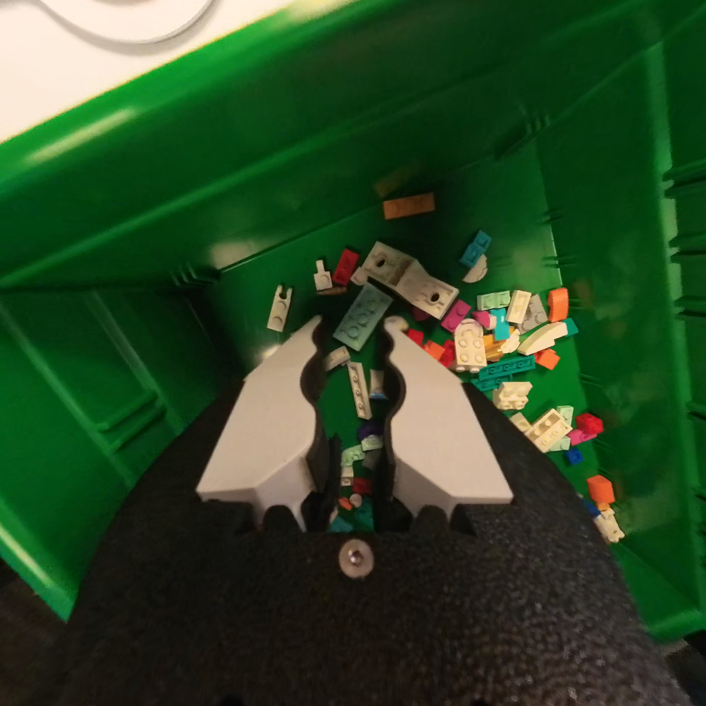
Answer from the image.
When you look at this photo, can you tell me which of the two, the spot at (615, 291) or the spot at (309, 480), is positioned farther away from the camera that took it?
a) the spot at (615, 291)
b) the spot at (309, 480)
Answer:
a) the spot at (615, 291)
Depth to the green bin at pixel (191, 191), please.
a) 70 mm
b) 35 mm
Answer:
a) 70 mm
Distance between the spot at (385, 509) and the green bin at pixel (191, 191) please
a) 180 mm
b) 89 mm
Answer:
a) 180 mm
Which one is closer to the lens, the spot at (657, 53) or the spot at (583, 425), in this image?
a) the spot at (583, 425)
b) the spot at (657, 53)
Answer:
b) the spot at (657, 53)
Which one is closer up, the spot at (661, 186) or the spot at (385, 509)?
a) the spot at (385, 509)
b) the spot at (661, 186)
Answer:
b) the spot at (661, 186)
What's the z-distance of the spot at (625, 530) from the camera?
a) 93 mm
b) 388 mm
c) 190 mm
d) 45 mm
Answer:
c) 190 mm
